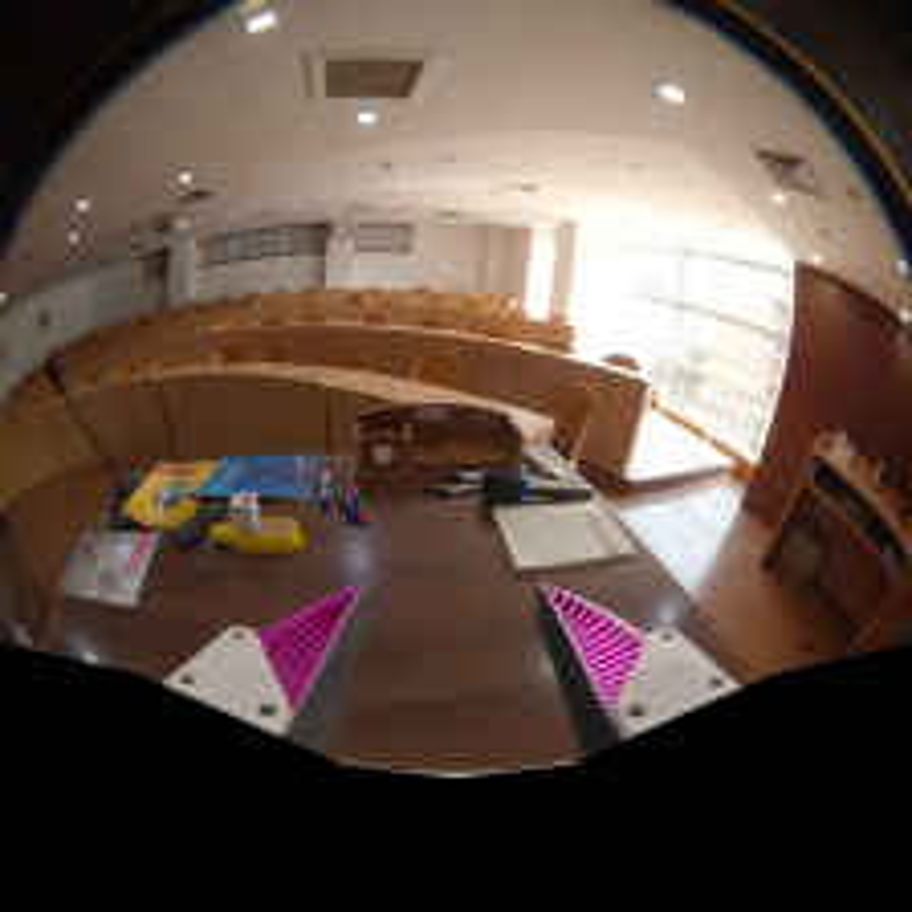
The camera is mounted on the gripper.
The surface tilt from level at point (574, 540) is 1 degree.
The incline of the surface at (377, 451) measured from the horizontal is 85 degrees.
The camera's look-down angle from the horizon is 27 degrees.
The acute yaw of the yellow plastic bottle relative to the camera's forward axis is 74 degrees.
